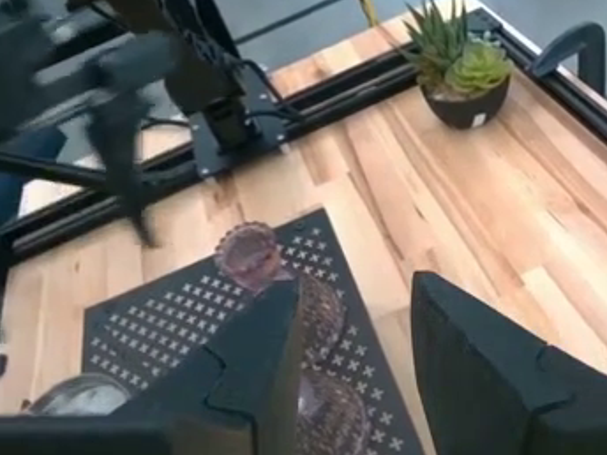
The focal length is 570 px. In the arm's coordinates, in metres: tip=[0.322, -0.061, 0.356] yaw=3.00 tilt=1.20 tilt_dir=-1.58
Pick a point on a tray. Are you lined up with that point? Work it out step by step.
Tray: at (187, 318)
Spot straight below the gripper: below the image
Gap right in the image ≈ -0.183 m
Gap up in the image ≈ 0.188 m
Image right, in the arm's axes = (cos(yaw), sin(yaw)) = (cos(3.00), sin(3.00)) = (-0.990, 0.141)
Image up, in the arm's axes = (-sin(yaw), cos(yaw)) = (-0.141, -0.990)
Move = gap right * image right + gap up * image up = -0.183 * (-0.990, 0.141) + 0.188 * (-0.141, -0.990) = (0.155, -0.212) m
Target = tip + move = (0.322, -0.061) + (0.155, -0.212) = (0.477, -0.273) m
Length of the move = sqrt(0.155^2 + (-0.212)^2) = 0.263 m
Lined up (within 0.02 m)? 0.263 >= 0.02, so no
